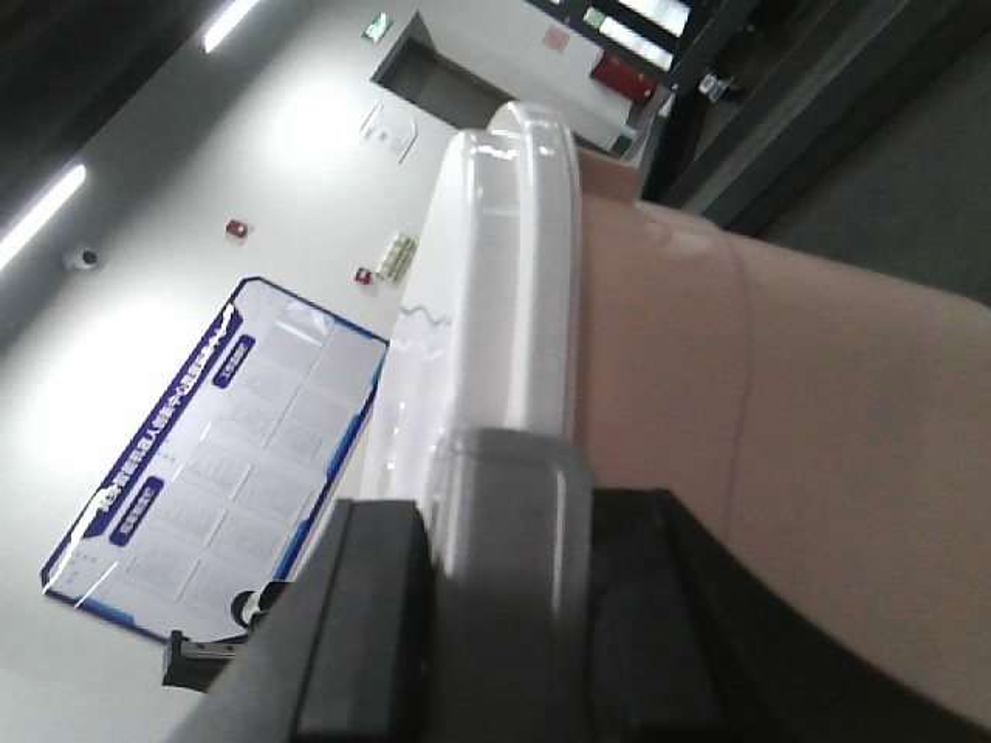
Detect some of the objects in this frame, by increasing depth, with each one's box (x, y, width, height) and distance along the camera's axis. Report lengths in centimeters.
1. beige fabric: [576, 153, 415, 575]; 15.0 cm
2. blue white notice board: [42, 279, 345, 360]; 261.6 cm

